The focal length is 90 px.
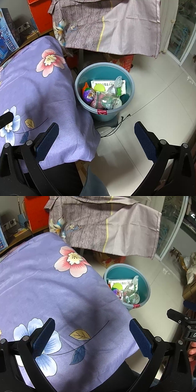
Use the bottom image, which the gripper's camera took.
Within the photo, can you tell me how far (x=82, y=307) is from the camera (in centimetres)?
24.2

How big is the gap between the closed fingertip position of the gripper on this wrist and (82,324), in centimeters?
10.5

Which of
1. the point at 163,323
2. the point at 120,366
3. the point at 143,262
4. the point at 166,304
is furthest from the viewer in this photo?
the point at 143,262

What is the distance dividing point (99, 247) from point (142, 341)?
22.59 inches

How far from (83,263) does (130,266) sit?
27.0 cm

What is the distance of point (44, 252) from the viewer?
1.066 ft

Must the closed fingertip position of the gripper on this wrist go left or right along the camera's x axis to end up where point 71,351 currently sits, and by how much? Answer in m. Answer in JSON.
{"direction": "left", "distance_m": 0.051}

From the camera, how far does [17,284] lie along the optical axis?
249 mm

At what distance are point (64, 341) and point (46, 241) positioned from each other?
44.0cm

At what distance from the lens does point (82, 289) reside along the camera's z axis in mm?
272

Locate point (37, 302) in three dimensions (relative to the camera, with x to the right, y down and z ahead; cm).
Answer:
(-18.1, 2.6, 23.2)

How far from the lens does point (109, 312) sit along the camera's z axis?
24.1 cm

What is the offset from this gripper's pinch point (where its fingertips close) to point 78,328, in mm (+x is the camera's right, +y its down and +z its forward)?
(-38, 51, 86)

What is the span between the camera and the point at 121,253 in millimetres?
590

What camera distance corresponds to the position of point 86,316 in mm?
232

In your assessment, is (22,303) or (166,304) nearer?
(22,303)

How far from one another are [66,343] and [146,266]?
53.54 inches

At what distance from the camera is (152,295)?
935 mm

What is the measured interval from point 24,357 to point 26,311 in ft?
0.788

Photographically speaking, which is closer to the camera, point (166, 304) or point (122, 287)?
point (122, 287)

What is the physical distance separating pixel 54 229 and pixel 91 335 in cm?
73.8

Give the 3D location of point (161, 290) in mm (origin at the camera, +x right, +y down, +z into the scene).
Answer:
(815, -43, 990)

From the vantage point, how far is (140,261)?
122.6 cm

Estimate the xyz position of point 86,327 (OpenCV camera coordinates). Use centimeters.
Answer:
(-2.9, 8.4, 22.0)

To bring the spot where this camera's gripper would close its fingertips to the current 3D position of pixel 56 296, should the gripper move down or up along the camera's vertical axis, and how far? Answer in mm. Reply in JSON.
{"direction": "up", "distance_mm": 27}

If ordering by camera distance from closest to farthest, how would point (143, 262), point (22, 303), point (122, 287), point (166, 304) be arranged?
point (22, 303) < point (122, 287) < point (166, 304) < point (143, 262)

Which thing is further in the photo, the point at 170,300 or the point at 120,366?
the point at 170,300
